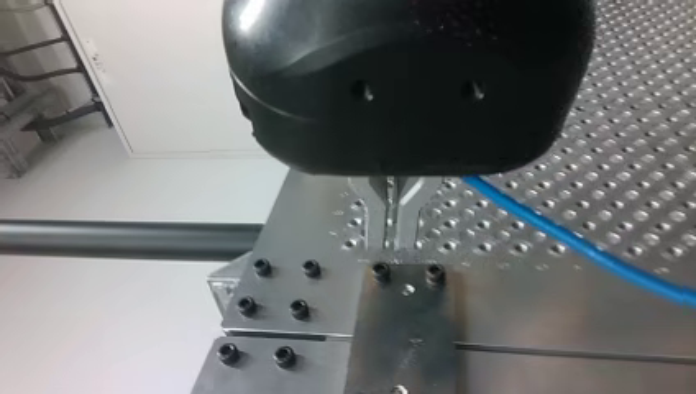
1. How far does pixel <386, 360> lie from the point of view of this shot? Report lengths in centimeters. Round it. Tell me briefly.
Looking through the camera, pixel <386, 360> is about 23 centimeters away.
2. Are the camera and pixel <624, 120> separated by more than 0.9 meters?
No
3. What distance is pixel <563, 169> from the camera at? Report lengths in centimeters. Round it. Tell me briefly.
The distance between the lens and pixel <563, 169> is 34 centimeters.
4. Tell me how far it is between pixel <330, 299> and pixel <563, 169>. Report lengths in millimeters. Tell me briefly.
Measured point to point, pixel <330, 299> and pixel <563, 169> are 185 millimeters apart.
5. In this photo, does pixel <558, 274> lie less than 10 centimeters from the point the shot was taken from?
No
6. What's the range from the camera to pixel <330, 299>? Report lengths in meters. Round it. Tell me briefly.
The estimated depth of pixel <330, 299> from the camera is 0.27 meters.
